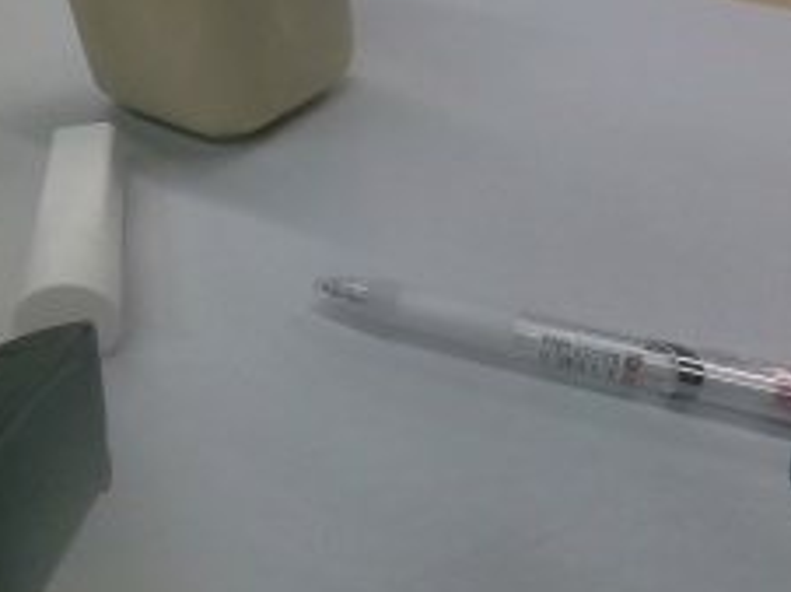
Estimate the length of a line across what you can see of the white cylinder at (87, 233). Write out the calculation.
Real size ≈ 2.2 cm
Edge pixels: (37, 222), (122, 241)
Apparent size = sqrt((122 - 37)^2 + (241 - 222)^2) = 87 px
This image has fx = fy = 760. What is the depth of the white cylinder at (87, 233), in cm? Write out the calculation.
Depth = focal length * real size / apparent size = 760 * 2.2 / 87 = 19.2 cm
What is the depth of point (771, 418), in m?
0.170
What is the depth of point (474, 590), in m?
0.141
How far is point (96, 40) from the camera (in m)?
0.262
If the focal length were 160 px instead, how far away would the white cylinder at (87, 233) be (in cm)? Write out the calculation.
Depth = focal length * real size / apparent size = 160 * 2.2 / 87 = 4.0 cm
